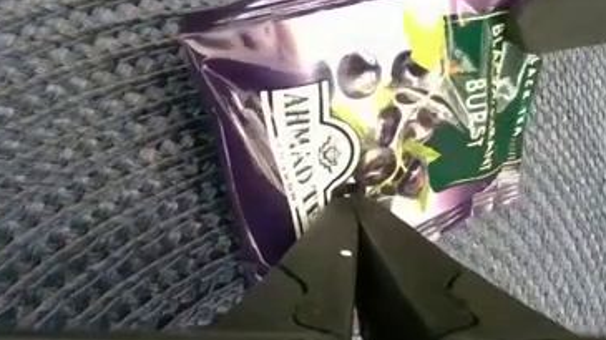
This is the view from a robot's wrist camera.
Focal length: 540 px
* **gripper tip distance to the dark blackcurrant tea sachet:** 2.9 cm
